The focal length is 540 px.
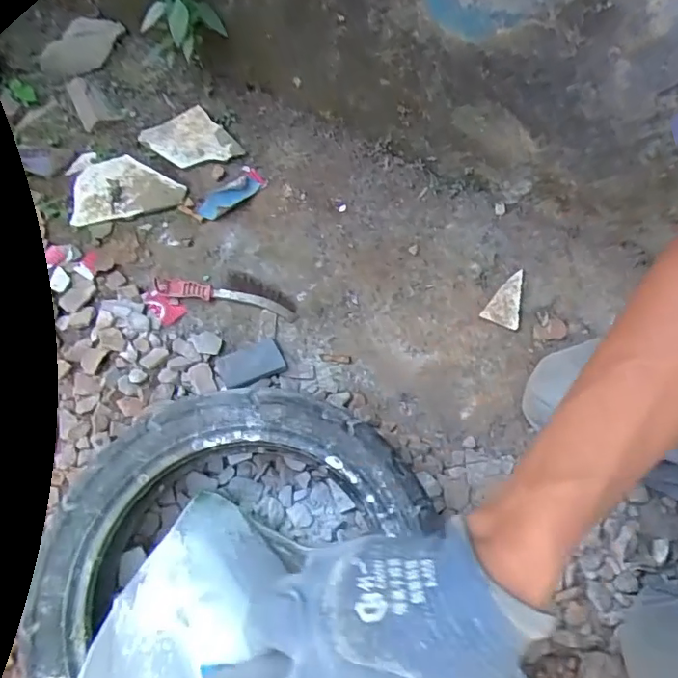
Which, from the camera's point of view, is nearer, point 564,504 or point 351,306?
point 564,504

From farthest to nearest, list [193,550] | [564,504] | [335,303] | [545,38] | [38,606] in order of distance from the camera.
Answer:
[335,303]
[545,38]
[38,606]
[193,550]
[564,504]

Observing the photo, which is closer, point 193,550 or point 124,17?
point 193,550

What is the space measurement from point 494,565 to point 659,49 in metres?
0.602

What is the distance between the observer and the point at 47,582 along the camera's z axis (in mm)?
558

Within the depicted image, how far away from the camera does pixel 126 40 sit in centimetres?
94.3

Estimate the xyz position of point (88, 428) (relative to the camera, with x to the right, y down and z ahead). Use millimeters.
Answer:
(-349, 125, 753)

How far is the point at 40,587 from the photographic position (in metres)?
0.555

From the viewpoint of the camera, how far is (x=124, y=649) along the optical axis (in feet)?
1.361

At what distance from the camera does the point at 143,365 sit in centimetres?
80.7

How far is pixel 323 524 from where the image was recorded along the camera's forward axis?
2.393 ft

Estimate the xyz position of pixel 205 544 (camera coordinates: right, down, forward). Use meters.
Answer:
(-0.126, 0.194, 0.512)

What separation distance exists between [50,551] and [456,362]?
575mm

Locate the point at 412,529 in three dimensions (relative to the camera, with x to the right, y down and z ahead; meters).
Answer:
(0.084, 0.218, 0.618)

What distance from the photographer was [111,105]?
941 mm

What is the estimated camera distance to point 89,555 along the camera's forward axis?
58.2 centimetres

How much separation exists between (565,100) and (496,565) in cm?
62.0

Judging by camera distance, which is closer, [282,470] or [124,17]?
[282,470]

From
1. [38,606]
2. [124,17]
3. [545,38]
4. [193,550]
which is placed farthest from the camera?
[124,17]

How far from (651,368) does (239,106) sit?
0.816m

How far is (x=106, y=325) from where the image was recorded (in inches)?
32.20

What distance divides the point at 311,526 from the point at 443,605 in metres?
0.476

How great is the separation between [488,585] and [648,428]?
0.391ft
